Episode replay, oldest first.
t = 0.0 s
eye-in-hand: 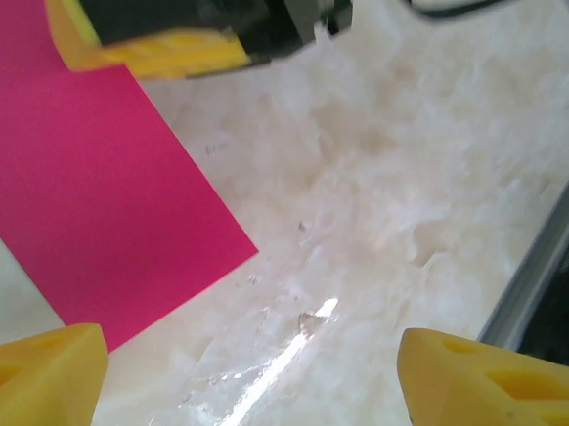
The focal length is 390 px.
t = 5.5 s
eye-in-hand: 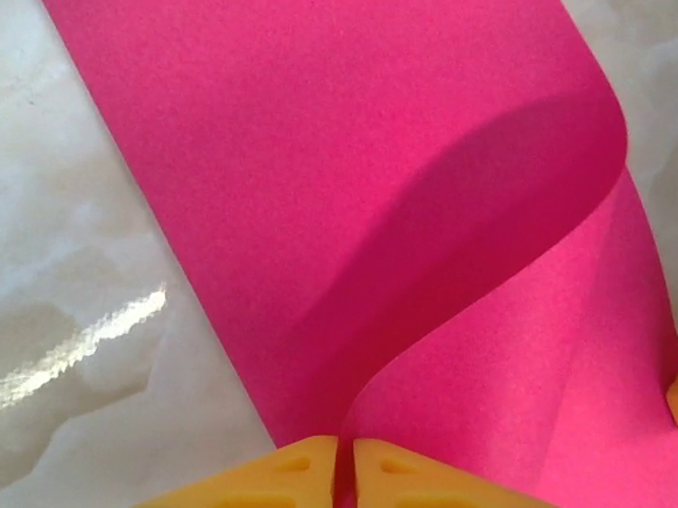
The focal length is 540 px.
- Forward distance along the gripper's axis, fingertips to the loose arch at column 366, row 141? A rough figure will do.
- 4 centimetres
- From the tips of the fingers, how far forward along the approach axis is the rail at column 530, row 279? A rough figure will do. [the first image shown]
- 18 centimetres
